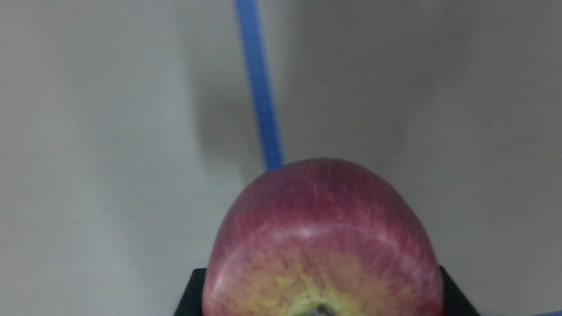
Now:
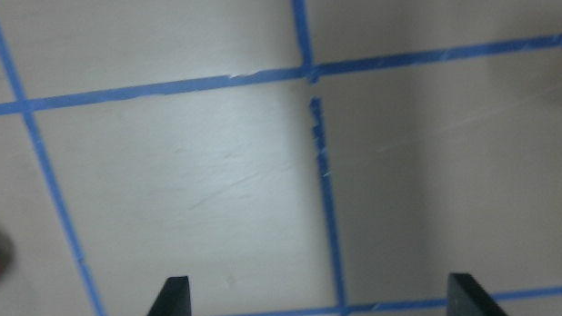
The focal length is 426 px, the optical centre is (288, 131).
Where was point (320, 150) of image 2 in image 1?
out of view
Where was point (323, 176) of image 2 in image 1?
out of view
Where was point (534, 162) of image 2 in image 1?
out of view
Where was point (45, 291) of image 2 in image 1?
out of view
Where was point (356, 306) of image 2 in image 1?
out of view
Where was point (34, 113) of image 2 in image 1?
out of view
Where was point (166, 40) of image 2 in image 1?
out of view
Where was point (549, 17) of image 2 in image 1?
out of view
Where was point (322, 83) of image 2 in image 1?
out of view
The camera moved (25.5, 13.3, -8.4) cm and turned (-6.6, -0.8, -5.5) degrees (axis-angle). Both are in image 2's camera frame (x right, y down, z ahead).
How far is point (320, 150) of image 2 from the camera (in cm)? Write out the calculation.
Match in image 1: out of view, so can't triangulate
Estimated depth ≈ 36.4 cm
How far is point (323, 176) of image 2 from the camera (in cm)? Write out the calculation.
Match in image 1: out of view, so can't triangulate
Estimated depth ≈ 37.4 cm
